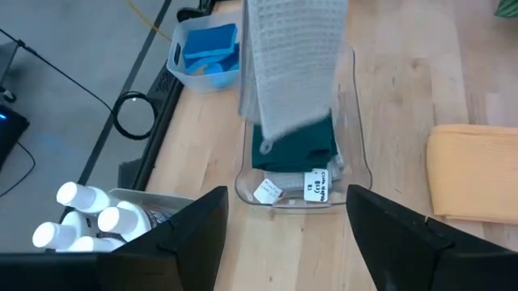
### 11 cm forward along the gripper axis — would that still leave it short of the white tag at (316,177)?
yes

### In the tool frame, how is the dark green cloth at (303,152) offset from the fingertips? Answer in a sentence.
Measured from the fingertips in the gripper's own frame, the dark green cloth at (303,152) lies 5.1 cm to the right, 8.3 cm down and 26.6 cm forward.

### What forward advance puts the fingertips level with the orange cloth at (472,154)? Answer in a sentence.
It's 24.1 cm.

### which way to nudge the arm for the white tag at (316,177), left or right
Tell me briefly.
Easy: right.

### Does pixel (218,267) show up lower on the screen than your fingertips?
Yes.

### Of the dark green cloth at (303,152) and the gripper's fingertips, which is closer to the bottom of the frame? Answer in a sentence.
The gripper's fingertips are closer to the bottom edge than the dark green cloth at (303,152).

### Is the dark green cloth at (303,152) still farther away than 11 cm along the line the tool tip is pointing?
yes

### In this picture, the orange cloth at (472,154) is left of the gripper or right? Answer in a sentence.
For the orange cloth at (472,154), it's right.

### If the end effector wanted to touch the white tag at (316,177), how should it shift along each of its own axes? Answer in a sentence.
The TCP reaches the white tag at (316,177) after a tool-frame translation of 7.2 cm to the right, 12.2 cm down and 26.2 cm forward.

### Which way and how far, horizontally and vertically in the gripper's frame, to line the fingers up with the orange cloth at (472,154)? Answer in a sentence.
The alignment correction needed for the orange cloth at (472,154) in the gripper frame is 28.3 cm to the right and 7.7 cm down.

